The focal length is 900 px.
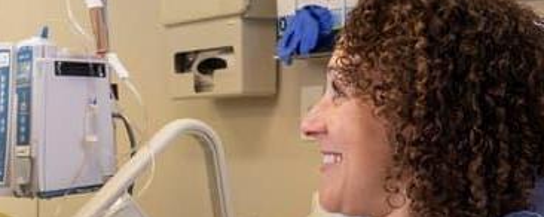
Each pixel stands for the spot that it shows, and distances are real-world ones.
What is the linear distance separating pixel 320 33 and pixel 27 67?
2.08ft

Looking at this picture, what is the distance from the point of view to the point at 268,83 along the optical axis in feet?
7.04

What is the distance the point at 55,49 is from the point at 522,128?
830 millimetres

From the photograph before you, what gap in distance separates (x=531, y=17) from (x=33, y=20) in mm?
1986

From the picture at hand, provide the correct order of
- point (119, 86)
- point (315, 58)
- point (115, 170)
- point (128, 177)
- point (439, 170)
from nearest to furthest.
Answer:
point (439, 170), point (128, 177), point (115, 170), point (315, 58), point (119, 86)

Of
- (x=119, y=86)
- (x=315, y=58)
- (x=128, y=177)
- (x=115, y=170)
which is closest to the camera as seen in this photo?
(x=128, y=177)

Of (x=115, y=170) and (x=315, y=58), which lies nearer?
(x=115, y=170)

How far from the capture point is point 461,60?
1.18 meters

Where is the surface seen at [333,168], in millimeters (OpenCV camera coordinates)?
(85, 85, 1289)

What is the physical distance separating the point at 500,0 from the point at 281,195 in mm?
1011

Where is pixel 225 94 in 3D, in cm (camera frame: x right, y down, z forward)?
(-11, -3, 214)

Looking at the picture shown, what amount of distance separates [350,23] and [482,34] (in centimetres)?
19

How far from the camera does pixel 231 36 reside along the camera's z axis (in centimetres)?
209

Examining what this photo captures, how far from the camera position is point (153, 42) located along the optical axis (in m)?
2.52

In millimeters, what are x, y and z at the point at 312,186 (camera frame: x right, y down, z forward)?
(91, 178, 2080)

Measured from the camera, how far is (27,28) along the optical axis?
291cm

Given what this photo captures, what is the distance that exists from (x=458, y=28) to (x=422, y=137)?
0.15 metres

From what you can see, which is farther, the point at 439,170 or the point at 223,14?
the point at 223,14

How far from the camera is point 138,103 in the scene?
2.57 metres

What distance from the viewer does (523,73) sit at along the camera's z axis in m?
1.19

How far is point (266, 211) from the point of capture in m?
2.20

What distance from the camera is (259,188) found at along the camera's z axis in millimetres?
2215

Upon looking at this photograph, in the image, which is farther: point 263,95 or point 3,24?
point 3,24
